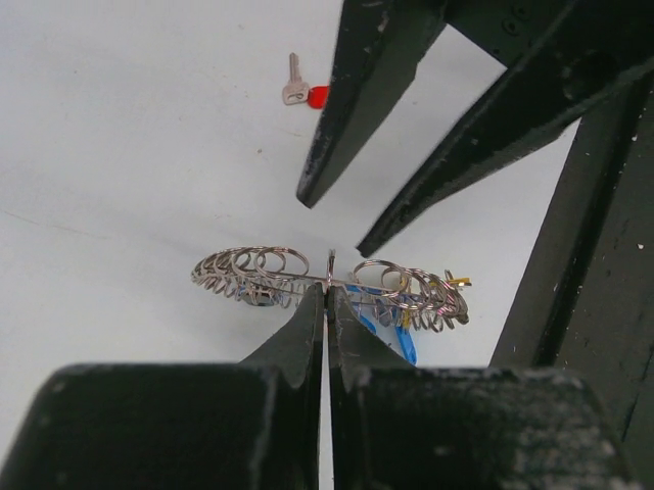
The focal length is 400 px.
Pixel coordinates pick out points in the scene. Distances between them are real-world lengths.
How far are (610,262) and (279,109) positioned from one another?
0.306m

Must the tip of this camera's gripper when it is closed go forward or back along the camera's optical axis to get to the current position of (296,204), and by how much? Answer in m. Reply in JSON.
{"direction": "forward", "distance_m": 0.200}

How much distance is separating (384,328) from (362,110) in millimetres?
233

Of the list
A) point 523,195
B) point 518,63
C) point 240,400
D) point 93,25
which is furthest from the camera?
point 93,25

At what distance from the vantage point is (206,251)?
0.351 metres

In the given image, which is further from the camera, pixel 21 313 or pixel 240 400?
pixel 21 313

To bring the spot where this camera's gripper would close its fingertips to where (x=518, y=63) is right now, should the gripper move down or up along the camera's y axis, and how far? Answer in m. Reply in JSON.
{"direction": "up", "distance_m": 0.057}

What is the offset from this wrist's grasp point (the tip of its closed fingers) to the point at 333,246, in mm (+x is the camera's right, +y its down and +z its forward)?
(4, -19, 189)

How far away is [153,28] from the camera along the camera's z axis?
1.312ft

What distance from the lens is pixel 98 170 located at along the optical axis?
0.378m

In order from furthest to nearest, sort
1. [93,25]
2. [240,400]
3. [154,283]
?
[93,25] > [154,283] > [240,400]

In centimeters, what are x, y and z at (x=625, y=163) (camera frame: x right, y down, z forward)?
(24.0, -6.9, 32.2)

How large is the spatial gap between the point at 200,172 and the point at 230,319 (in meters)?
0.137

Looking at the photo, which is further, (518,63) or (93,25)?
(93,25)

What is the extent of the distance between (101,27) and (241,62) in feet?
0.529

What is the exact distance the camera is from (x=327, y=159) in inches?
4.78

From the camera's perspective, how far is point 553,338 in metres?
0.308

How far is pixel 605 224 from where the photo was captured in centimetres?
31.5

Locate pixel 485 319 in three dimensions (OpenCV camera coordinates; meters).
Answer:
(0.123, 0.056, 0.315)

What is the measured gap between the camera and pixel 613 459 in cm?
3.1

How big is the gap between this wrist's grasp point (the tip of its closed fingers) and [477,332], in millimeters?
208

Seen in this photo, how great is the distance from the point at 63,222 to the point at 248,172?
7.23 inches

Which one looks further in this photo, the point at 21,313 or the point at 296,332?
the point at 21,313

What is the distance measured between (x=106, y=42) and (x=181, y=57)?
0.281ft

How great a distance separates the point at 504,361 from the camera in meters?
0.310

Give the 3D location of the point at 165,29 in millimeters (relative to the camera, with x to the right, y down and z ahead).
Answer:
(-167, -221, 398)

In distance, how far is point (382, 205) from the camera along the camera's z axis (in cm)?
34.0
